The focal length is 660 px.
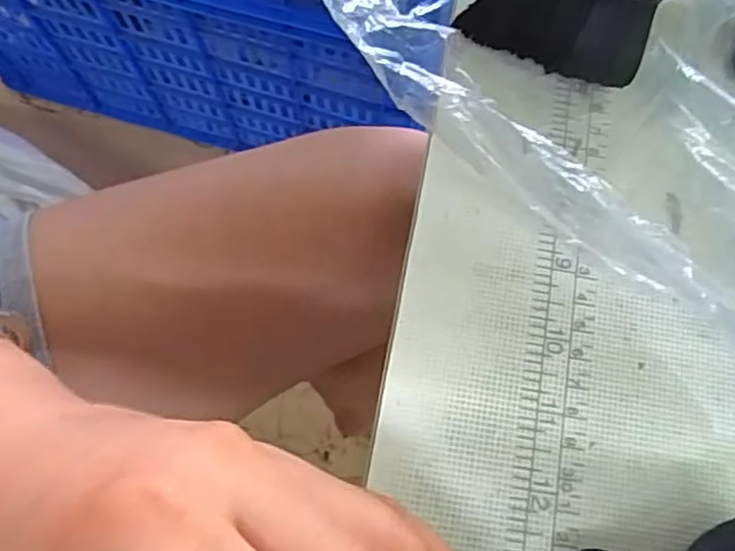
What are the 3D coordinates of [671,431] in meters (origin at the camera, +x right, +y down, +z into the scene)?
(0.104, 0.053, 0.220)

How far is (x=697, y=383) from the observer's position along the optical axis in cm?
22.3

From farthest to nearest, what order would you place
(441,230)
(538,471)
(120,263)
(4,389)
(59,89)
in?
(59,89) > (120,263) > (441,230) > (538,471) > (4,389)

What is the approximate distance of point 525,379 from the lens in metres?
0.23

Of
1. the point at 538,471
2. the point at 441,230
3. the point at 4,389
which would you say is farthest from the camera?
the point at 441,230

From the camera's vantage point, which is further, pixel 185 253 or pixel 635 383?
pixel 185 253

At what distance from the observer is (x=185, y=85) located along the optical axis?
2.946 ft

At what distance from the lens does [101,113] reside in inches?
41.62

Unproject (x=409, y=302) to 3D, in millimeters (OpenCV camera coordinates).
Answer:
(15, 9, 232)

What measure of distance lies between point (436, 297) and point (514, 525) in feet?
0.25

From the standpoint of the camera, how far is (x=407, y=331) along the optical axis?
230mm

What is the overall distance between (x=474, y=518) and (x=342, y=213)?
202 mm

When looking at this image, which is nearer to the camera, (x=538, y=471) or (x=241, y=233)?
(x=538, y=471)

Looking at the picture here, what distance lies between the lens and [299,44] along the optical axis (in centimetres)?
70.2

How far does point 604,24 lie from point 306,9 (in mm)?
480

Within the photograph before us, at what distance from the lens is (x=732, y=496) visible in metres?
0.21

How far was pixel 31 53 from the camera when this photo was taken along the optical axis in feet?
3.08

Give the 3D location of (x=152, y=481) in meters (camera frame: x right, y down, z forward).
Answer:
(-0.042, 0.041, 0.141)

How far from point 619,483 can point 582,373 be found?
0.121ft

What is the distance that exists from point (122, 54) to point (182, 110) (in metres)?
0.14

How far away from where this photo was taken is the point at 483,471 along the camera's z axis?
0.22 metres

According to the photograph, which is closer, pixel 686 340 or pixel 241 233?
pixel 686 340
